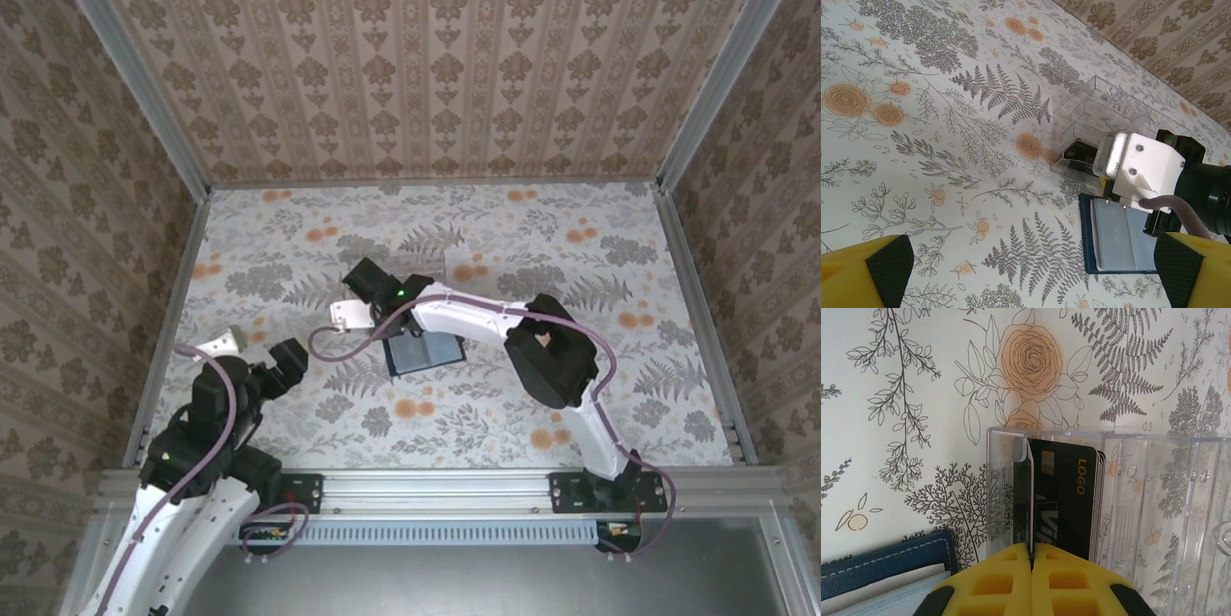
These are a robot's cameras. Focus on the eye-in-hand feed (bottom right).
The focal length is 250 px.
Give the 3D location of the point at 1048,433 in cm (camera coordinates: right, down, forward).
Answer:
(1.2, -1.6, 14.6)

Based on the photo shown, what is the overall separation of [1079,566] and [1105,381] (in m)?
0.132

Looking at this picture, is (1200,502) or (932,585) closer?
(932,585)

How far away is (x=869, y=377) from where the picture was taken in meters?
0.103

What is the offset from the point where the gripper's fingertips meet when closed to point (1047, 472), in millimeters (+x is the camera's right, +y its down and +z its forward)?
(8, -31, 21)

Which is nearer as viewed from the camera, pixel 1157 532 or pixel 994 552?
pixel 994 552

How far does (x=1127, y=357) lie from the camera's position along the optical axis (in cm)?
17.3

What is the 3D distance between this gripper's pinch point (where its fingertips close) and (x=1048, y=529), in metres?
0.024

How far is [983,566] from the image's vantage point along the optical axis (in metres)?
0.074

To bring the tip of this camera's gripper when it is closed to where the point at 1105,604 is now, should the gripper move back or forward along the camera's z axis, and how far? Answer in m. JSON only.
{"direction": "back", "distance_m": 0.037}

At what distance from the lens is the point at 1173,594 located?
269mm

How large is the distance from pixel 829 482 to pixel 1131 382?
0.187 metres

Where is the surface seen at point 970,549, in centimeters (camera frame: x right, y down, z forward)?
(-3.2, 4.9, 13.9)

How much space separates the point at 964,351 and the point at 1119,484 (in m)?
0.143

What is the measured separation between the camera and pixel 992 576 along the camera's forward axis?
7.1 centimetres

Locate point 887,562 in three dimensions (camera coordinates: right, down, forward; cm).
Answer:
(-6.4, 4.6, 11.3)

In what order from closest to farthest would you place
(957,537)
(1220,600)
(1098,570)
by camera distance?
(1098,570) < (957,537) < (1220,600)

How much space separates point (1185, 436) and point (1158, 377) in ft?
0.223

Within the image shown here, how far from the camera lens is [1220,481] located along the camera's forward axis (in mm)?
276

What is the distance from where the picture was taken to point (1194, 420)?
0.230 m

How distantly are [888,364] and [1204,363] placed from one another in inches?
9.89

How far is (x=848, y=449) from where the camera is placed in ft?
0.339

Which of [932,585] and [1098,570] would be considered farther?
[932,585]

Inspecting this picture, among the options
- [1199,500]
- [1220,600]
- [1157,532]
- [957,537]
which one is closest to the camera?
[957,537]

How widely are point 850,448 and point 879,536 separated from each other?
0.042 metres

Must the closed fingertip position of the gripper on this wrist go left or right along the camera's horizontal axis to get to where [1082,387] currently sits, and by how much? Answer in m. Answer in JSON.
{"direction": "right", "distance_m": 0.034}

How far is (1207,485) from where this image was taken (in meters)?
0.262
